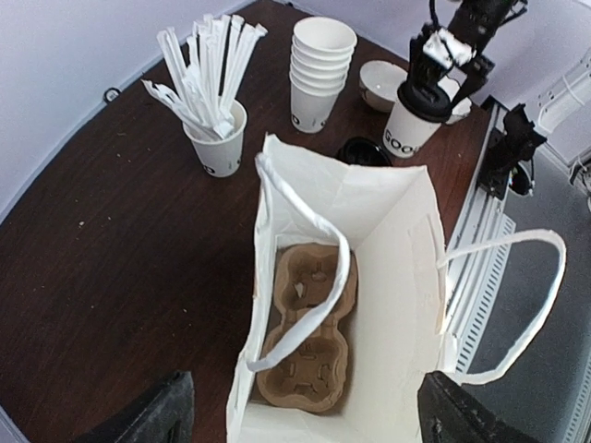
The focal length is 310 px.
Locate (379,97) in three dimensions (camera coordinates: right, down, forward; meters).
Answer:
(0.138, -0.242, 0.518)

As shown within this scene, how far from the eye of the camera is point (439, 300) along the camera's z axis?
19.8cm

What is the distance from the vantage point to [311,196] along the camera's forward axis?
255mm

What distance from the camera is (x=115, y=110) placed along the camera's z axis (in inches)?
20.23

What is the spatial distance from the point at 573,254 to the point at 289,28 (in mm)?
873

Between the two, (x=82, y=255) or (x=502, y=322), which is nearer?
(x=82, y=255)

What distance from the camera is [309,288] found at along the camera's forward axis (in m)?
0.43

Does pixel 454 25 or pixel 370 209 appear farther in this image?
pixel 454 25

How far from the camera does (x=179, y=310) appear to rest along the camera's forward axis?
15.91 inches

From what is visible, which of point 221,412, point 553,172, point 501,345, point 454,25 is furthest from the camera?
point 553,172

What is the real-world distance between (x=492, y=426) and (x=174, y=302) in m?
0.42

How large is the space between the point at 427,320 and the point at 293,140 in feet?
1.33

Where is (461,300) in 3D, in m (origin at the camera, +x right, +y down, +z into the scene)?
(0.259, 0.115, 0.459)

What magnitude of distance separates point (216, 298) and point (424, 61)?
40.1cm

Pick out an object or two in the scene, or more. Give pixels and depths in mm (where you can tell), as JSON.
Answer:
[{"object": "bag", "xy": [397, 239], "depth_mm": 266}, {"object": "cardboard cup carrier", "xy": [313, 339]}]

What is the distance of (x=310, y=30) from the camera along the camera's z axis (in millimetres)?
383

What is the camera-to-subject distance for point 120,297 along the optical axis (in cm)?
39.7

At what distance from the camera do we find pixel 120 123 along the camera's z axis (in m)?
0.50
